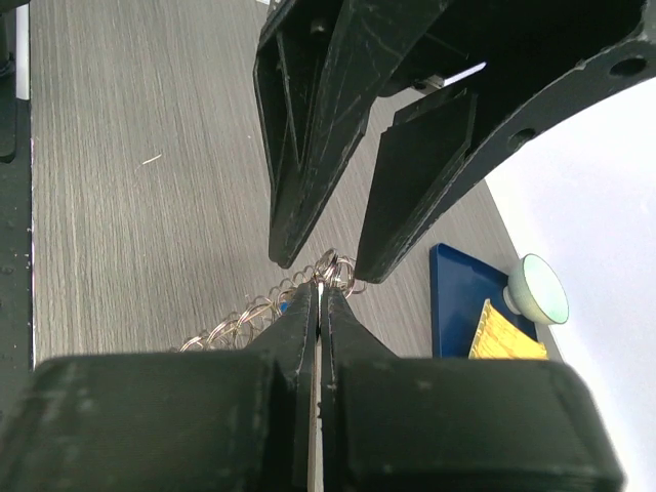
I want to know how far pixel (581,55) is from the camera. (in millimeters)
I'd estimate 101 millimetres.
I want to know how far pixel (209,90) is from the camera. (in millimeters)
That's 487 millimetres.
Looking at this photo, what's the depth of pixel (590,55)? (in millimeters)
99 millimetres, roughly.
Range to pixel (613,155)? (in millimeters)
I'd say 623 millimetres.
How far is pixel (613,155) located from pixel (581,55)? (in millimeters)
Best guess: 653 millimetres.
